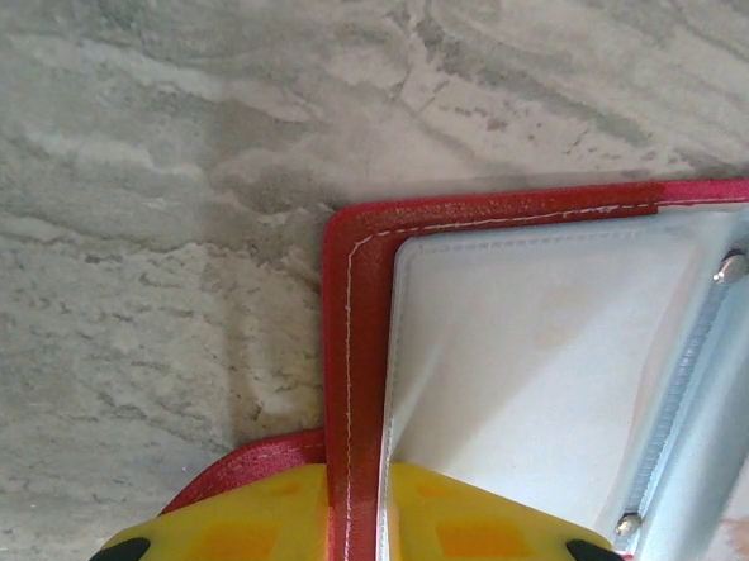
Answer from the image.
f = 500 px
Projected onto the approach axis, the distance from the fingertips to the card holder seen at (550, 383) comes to 0.8 cm.
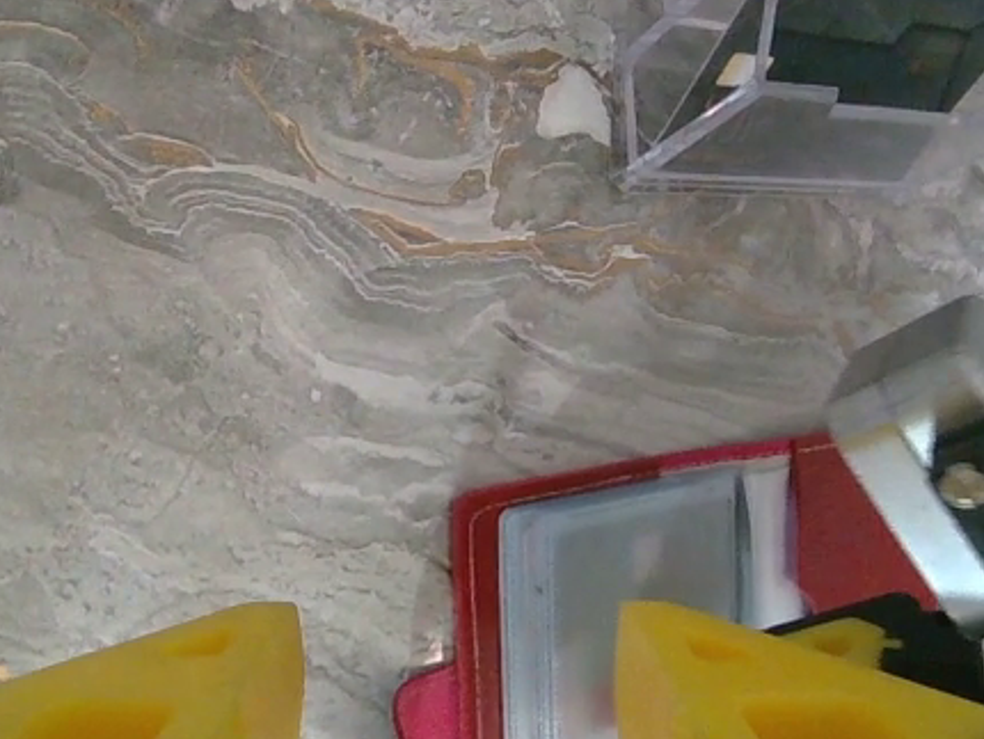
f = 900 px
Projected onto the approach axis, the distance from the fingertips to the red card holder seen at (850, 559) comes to 13.1 cm.
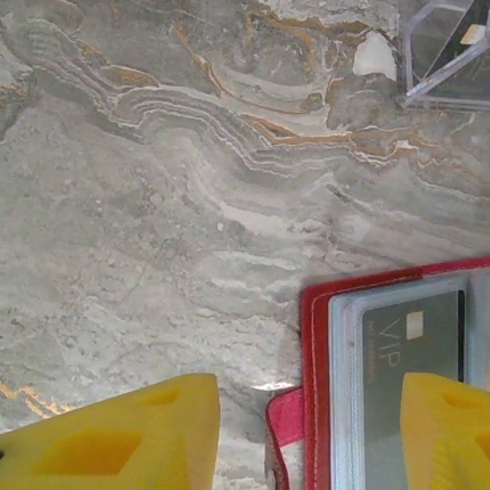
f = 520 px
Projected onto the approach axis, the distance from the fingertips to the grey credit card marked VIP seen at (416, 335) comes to 10.3 cm.
